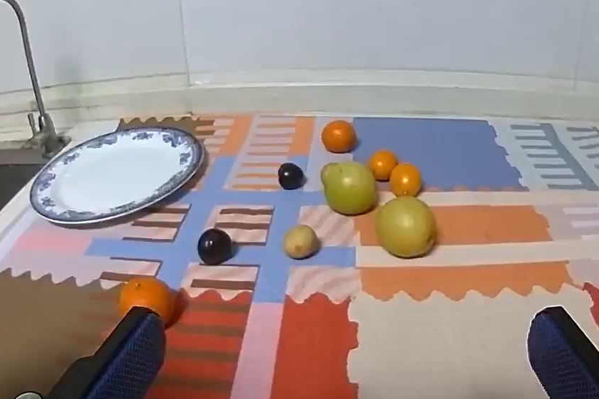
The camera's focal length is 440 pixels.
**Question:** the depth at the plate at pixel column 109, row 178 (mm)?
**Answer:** 462 mm

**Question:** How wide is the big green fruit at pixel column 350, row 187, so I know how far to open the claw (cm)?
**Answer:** 4.7 cm

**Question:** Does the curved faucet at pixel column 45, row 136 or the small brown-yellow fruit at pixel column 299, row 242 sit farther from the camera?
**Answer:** the curved faucet

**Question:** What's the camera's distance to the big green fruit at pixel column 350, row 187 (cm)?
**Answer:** 39.7 cm

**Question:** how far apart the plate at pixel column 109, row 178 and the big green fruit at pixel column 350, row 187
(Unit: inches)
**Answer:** 11.4 in

